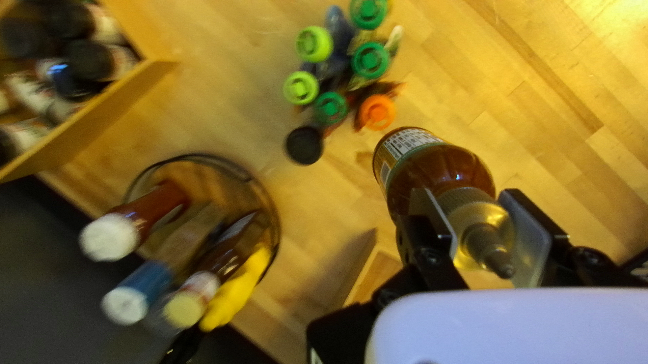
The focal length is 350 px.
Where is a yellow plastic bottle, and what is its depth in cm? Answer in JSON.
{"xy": [236, 290], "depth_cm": 45.6}
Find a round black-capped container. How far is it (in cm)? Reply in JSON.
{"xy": [304, 145], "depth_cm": 40.2}
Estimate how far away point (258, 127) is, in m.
0.515
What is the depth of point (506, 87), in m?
0.450
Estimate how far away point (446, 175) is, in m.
0.171
